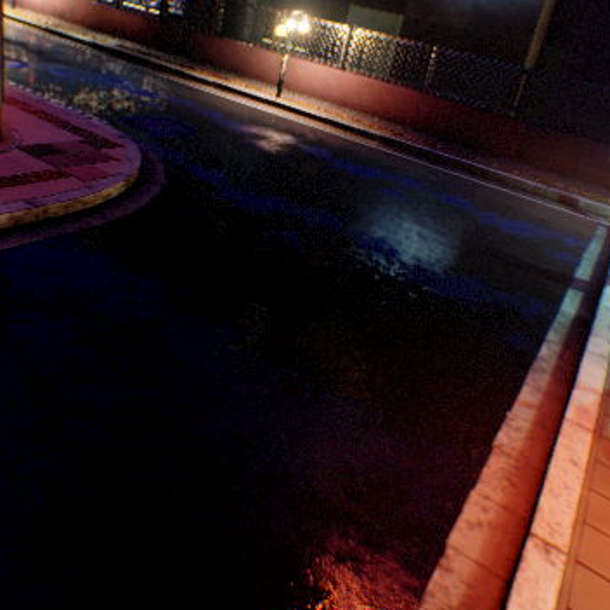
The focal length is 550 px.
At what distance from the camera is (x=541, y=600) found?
3265 mm

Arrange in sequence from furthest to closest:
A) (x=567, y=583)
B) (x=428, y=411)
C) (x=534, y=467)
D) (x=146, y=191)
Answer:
(x=146, y=191), (x=428, y=411), (x=534, y=467), (x=567, y=583)

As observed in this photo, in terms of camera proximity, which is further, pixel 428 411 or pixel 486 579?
pixel 428 411

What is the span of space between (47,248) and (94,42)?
15139mm

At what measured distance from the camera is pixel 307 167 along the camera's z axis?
10.3 meters

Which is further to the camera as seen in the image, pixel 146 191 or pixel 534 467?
pixel 146 191

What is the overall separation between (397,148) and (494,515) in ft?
34.9

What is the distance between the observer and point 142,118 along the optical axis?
11.0 m

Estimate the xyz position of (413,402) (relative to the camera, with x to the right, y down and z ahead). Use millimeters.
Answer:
(903, 765, 4824)

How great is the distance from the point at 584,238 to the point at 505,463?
685 cm

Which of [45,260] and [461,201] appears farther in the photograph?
[461,201]

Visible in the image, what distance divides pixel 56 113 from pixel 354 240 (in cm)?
590

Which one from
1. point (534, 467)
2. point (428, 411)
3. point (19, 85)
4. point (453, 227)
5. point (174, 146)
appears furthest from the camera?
point (19, 85)

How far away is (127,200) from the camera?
722 cm

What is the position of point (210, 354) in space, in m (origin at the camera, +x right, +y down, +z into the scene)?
(-0.79, 0.37, 4.84)

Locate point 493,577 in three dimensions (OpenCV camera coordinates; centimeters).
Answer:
(110, 154, 356)

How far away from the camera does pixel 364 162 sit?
452 inches

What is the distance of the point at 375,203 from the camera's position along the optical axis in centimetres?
917

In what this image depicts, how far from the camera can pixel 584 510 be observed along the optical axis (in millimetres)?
3882

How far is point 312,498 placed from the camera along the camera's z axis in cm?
380

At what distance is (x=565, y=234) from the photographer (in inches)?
384

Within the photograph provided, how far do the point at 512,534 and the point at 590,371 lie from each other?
2.23 m

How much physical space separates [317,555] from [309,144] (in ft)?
31.9
